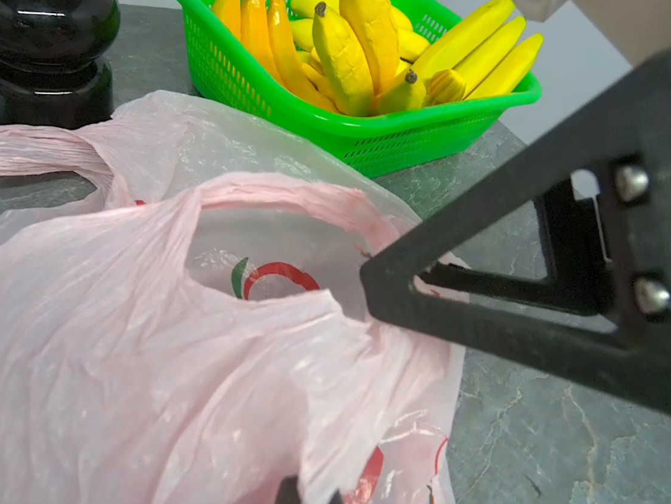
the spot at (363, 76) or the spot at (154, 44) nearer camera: spot at (363, 76)
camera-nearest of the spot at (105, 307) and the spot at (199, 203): spot at (105, 307)
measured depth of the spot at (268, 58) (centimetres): 42
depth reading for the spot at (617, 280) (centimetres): 9
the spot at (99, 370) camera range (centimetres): 9
